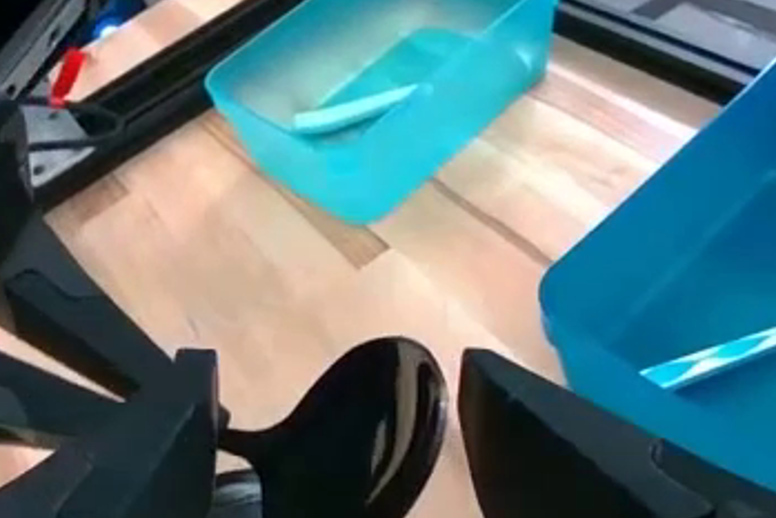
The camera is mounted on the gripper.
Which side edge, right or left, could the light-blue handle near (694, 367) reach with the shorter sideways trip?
right
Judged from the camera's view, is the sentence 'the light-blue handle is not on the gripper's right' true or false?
false
